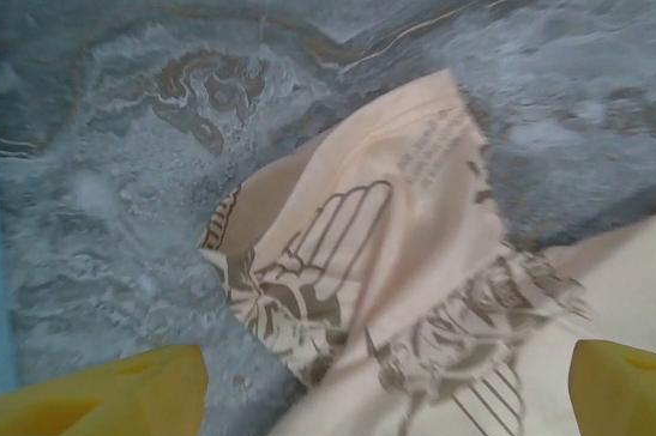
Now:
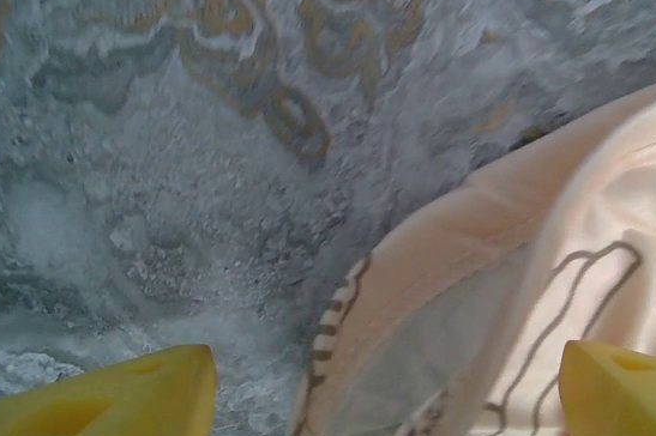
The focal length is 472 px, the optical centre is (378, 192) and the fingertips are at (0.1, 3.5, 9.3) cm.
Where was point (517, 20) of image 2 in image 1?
[309, 79]
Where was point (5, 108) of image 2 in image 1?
[74, 137]
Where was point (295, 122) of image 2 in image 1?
[206, 133]
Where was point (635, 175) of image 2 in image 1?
[379, 144]
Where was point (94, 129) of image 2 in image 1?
[113, 143]
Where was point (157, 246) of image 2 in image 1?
[142, 196]
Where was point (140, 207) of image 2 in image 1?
[134, 178]
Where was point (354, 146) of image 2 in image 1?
[236, 142]
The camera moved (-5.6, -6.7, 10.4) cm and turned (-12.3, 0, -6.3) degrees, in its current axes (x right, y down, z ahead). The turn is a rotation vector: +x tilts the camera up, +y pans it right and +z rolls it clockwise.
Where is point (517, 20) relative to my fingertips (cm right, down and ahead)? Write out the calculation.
Match in image 1: (309, 79)
Lens distortion: small
Without the rotation = (309, 79) rotated by (12.3, 0, 6.3) degrees = (323, -43)
Shift in x = 323 - 517 = -194 px
Pixels from centre = 323 - 378 = -55 px
Depth = (focal length * move right - pixels from centre * move ahead) / shift = (472 * (-5.6) - (-55) * 10.4) / (-194) = (-2643.2 - (-572)) / (-194) = -2071.2 / (-194) = 10.7 cm
Right of the camera = (x - centre x) * depth / focal length = (517 - 378) * 10.7 / 472 = 3.2 cm
Down from the camera = (y - centre y) * depth / focal length = (20 - 192) * 10.7 / 472 = -3.9 cm
From the fingertips = (right, down, depth) - fingertips = (3.2, -3.9, 10.7) - (0.1, 3.5, 9.3) = (3.1, -7.4, 1.4) cm
Would closing now pinch that exact spot? no
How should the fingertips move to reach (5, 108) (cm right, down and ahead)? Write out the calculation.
Match in image 1: (74, 137)
Lens distortion: small
Without the rotation = (74, 137) rotated by (12.3, 0, 6.3) degrees = (70, -6)
Shift in y = -6 - 108 = -114 px
Pixels from centre = -6 - 192 = -198 px
Depth = (focal length * move down - pixels from centre * move ahead) / shift = (472 * (-6.7) - (-198) * 10.4) / (-114) = (-3162.4 - (-2059.2)) / (-114) = -1103.2 / (-114) = 9.7 cm
Right of the camera = (x - centre x) * depth / focal length = (5 - 378) * 9.7 / 472 = -7.7 cm
Down from the camera = (y - centre y) * depth / focal length = (108 - 192) * 9.7 / 472 = -1.7 cm
From the fingertips = (right, down, depth) - fingertips = (-7.7, -1.7, 9.7) - (0.1, 3.5, 9.3) = (-7.8, -5.2, 0.4) cm
Would closing now pinch that exact spot? no
